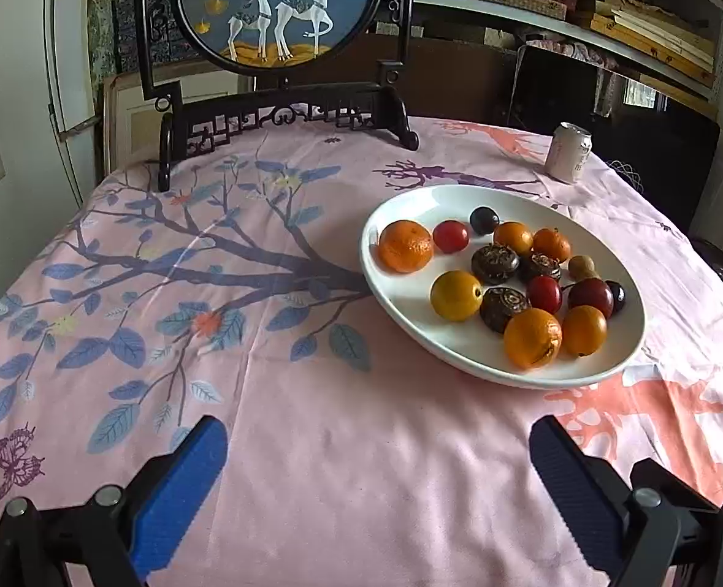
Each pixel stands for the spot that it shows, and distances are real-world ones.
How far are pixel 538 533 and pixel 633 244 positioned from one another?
398 millimetres

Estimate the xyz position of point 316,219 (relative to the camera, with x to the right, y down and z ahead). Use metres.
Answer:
(-0.046, -0.077, 0.382)

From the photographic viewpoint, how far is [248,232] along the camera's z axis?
366mm

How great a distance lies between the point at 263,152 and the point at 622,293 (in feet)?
1.589

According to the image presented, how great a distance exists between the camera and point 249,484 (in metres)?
0.183

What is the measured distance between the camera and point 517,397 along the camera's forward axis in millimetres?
234

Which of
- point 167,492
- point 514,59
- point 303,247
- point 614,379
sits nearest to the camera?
point 167,492

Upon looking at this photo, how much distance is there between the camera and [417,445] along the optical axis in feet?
0.683

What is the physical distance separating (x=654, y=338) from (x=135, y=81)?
1.606 meters

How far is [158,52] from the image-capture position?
3.630 feet

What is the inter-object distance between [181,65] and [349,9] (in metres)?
0.927

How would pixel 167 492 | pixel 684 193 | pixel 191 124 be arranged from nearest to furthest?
pixel 167 492
pixel 191 124
pixel 684 193

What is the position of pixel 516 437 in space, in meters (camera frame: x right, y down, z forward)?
(0.097, 0.091, 0.211)

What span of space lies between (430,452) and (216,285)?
0.217 m

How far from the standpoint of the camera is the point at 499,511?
0.176 m

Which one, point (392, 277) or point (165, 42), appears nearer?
point (392, 277)

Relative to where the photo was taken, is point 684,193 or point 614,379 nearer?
point 614,379

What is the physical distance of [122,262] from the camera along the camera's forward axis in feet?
1.078

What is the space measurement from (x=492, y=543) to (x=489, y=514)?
0.018m

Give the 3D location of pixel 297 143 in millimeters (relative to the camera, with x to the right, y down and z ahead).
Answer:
(-100, -230, 542)

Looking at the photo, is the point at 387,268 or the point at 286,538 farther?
the point at 387,268

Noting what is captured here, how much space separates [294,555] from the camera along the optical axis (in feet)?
0.510

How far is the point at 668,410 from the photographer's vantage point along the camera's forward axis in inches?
8.48
